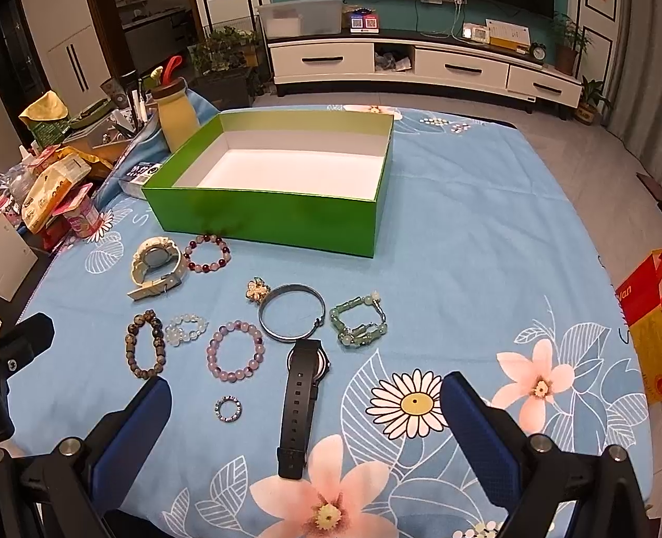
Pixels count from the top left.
### From where this photo was taken, how far away is the spot at pixel (140, 219)? Say it as you would aloud.
Four hundred four millimetres

### Where along the depth axis is the spot at pixel (522, 341), counting from the camera? Say it as you would aloud.
Two hundred fifty-nine millimetres

### Pick the nearer of the spot at pixel (440, 536) and the spot at pixel (188, 324).
The spot at pixel (440, 536)

### Work out which of the spot at pixel (164, 342) and the spot at pixel (233, 101) is closer to the camera.
The spot at pixel (164, 342)

### please estimate depth for the spot at pixel (333, 514)
Say it as you would aloud.
One hundred eighty millimetres

